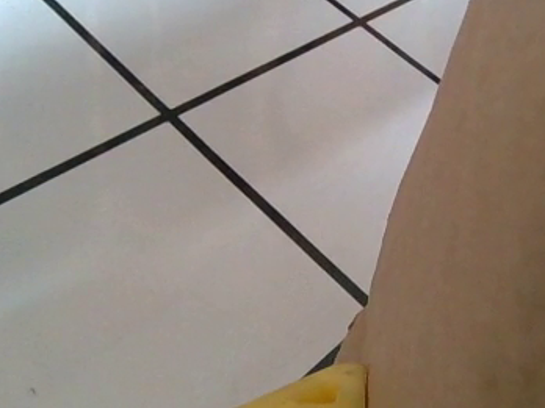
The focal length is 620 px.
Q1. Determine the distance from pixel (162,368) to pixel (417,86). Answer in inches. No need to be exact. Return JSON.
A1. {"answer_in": 6}

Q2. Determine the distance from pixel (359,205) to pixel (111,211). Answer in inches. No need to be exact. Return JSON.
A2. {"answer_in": 3}

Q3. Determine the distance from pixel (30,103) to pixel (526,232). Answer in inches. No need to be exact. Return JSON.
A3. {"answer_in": 8}

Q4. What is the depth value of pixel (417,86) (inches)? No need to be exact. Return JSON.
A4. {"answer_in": 10}

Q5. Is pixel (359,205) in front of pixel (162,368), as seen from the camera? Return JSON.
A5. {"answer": false}

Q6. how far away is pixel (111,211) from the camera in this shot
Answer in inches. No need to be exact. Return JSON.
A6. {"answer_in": 8}

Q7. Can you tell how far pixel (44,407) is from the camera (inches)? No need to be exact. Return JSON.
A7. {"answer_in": 6}

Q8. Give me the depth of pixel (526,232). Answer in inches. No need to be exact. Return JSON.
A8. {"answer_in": 2}

